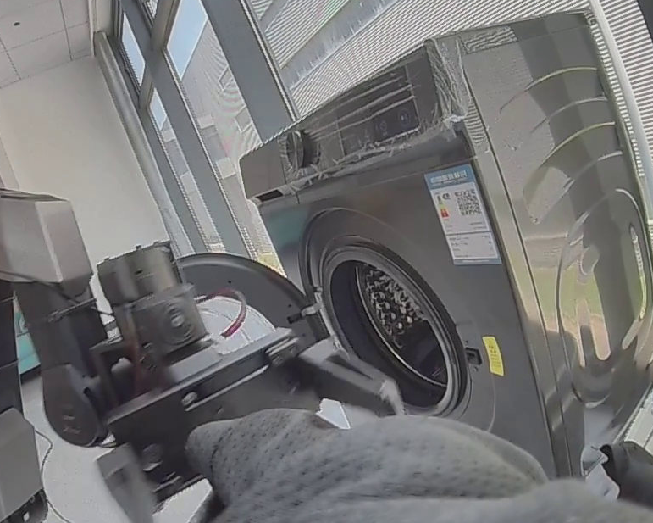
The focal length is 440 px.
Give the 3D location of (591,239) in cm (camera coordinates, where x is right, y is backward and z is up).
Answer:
(33.7, -51.8, 2.4)

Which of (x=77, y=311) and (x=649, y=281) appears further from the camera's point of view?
(x=649, y=281)

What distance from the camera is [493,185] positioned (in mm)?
438

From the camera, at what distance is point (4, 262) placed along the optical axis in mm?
269

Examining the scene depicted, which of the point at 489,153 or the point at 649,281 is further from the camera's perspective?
the point at 649,281

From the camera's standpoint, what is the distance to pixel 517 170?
45.0cm

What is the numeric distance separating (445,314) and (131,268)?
445 millimetres

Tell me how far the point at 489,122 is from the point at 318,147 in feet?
0.910

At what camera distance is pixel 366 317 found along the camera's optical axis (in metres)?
0.928

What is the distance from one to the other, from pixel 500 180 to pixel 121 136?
4.807m

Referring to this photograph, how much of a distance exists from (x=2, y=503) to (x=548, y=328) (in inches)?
23.85

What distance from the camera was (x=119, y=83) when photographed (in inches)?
162.45

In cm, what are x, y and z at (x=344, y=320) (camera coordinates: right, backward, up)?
(3.6, -90.3, -12.2)

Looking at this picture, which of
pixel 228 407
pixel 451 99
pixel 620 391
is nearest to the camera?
pixel 228 407

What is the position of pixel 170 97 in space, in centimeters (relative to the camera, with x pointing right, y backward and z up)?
(-121.3, -317.8, 128.3)

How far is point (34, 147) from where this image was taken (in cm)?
397.4

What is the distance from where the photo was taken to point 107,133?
432.4 cm

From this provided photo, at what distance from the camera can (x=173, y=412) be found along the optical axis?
19.6 centimetres

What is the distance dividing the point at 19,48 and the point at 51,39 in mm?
327

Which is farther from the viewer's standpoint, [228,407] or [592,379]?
[592,379]

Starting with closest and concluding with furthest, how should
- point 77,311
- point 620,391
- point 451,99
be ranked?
point 77,311, point 451,99, point 620,391

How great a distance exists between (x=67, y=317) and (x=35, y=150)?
4842 millimetres

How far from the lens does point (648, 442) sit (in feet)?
1.490
